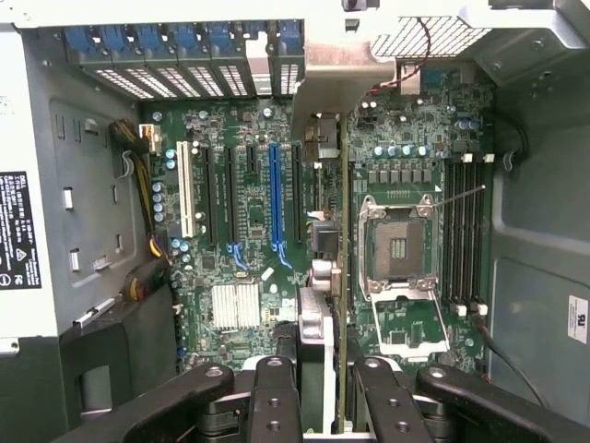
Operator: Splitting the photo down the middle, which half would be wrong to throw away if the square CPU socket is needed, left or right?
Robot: Right
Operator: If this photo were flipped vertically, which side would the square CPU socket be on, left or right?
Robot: Right
